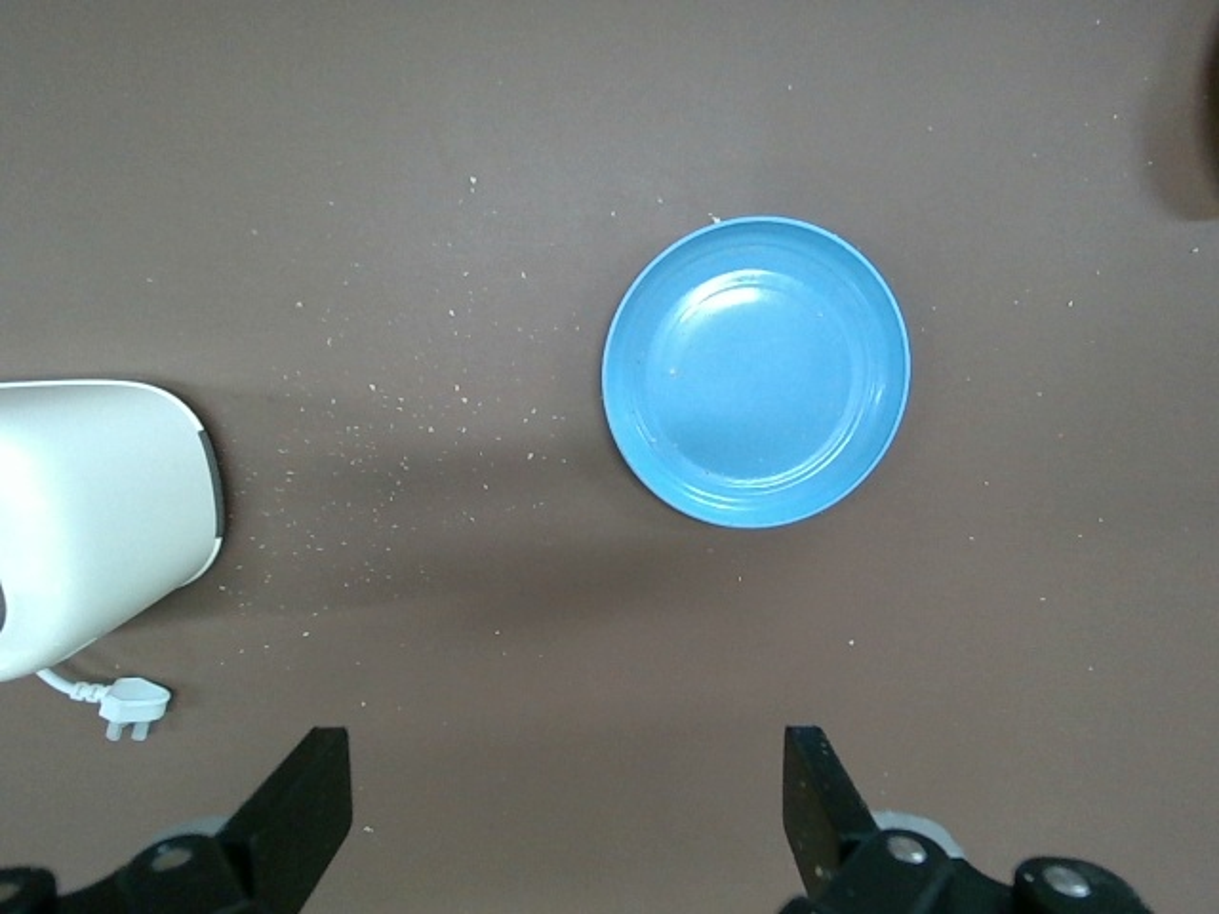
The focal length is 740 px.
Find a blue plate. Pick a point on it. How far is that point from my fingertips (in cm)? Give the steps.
Where the fingertips would meet: pixel (570, 743), depth ≈ 16.4 cm
Blue plate: pixel (755, 372), depth ≈ 48.8 cm
Ahead = object depth − fingertip depth = 48.8 − 16.4 = 32.4 cm
Right of the fingertips ≈ 10.2 cm
Down from the fingertips ≈ -12.4 cm
Straight-line distance = √(ahead² + right² + down²) = √(32.4² + 10.2² + (-12.4)²) = 36.2 cm
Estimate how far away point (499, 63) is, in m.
0.45
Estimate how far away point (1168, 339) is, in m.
0.51
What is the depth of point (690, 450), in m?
0.49
